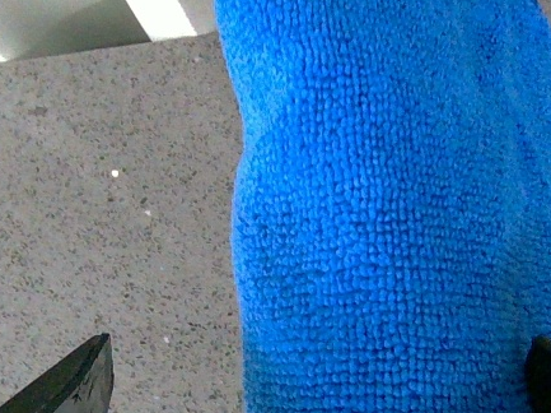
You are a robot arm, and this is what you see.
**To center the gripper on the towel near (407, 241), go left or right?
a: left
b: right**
b

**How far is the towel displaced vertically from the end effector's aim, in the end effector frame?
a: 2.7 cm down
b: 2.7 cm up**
b

